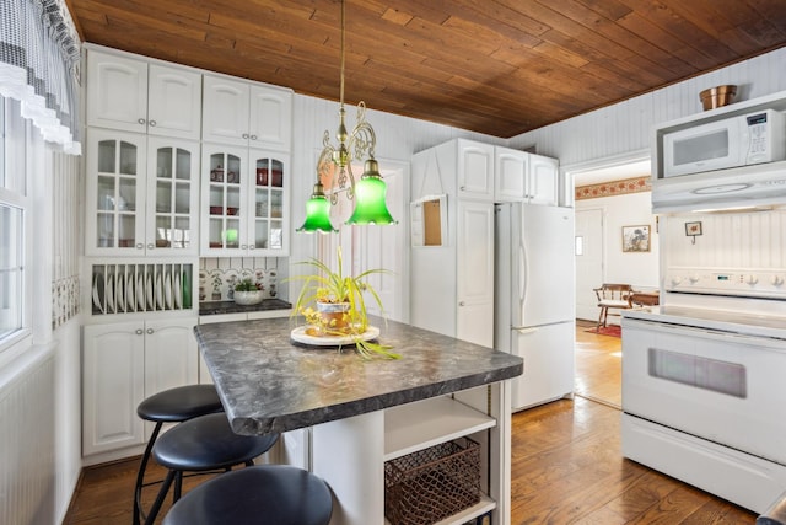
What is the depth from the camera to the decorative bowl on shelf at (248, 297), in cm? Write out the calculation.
Edge pixels: (233, 298), (263, 297)
Physical size parallel to the image plane ≈ 22.2 cm
Size in the image = sqrt((263 - 233)^2 + (298 - 297)^2) = 30 px
Focal length ≈ 400 px
Distance from the camera = focal length * physical size / size in the image = 400 * 22.2 / 30 = 296.0 cm
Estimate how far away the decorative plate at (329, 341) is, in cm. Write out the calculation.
Edge pixels: (289, 336), (379, 336)
Physical size parallel to the image plane ≈ 36.1 cm
Size in the image = 379 - 289 = 90 px
Distance from the camera = focal length * physical size / size in the image = 400 * 36.1 / 90 = 160.4 cm
